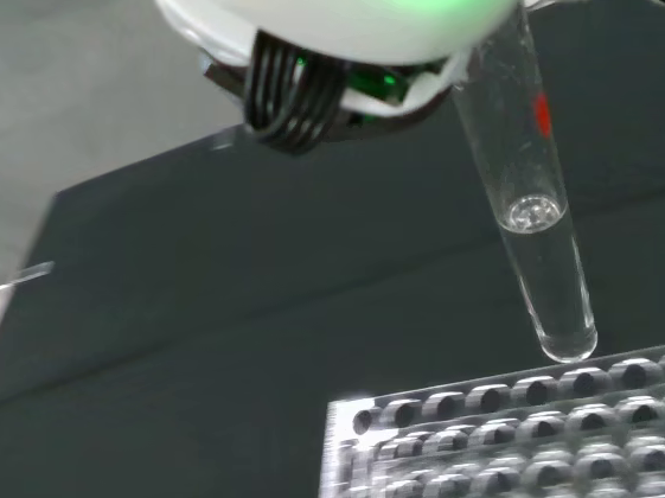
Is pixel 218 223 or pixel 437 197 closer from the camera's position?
pixel 437 197

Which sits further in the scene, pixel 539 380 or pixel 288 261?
pixel 288 261

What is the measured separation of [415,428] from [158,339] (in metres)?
0.275

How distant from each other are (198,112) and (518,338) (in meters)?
1.176

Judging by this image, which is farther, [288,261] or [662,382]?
[288,261]

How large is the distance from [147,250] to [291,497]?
359 millimetres

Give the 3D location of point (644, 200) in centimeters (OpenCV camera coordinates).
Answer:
(23.0, -3.5, 54.0)

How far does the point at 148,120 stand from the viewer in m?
1.570

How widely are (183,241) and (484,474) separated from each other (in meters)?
0.415

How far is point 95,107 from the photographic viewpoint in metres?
1.555

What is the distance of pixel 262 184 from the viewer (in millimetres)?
756

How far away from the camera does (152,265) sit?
28.67 inches

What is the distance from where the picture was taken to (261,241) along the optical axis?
685mm

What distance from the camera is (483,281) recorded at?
0.543 meters

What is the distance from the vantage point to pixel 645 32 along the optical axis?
0.690m

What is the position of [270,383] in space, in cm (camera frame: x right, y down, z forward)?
(-4.7, 10.3, 55.2)

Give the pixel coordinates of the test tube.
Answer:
(530,197)

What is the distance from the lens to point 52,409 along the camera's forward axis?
628 millimetres
